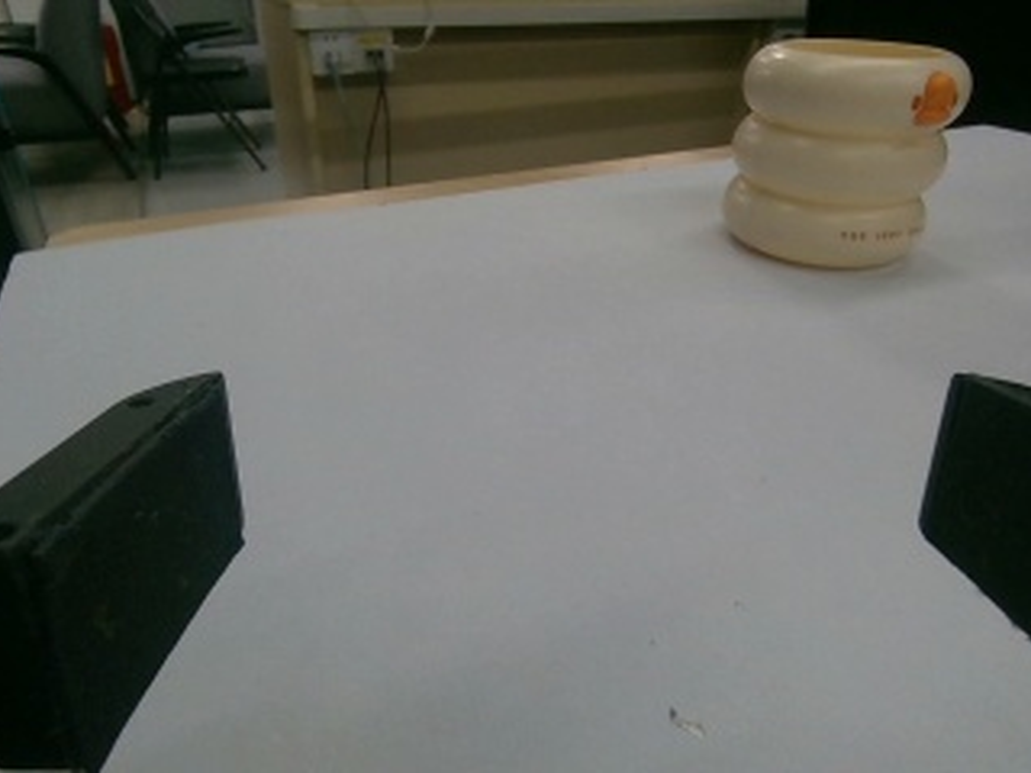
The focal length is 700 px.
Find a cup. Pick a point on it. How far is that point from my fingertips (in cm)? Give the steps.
Where the fingertips would meet: at (569, 426), depth ≈ 11.2 cm
Cup: at (845, 152), depth ≈ 32.3 cm
Ahead = object depth − fingertip depth = 32.3 − 11.2 = 21.1 cm
Right of the fingertips ≈ 14.9 cm
Down from the fingertips ≈ -11.5 cm
Straight-line distance = √(ahead² + right² + down²) = √(21.1² + 14.9² + (-11.5)²) = 28.3 cm
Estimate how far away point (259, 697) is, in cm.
14.7
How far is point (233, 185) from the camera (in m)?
2.83
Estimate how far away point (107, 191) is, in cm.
281.4
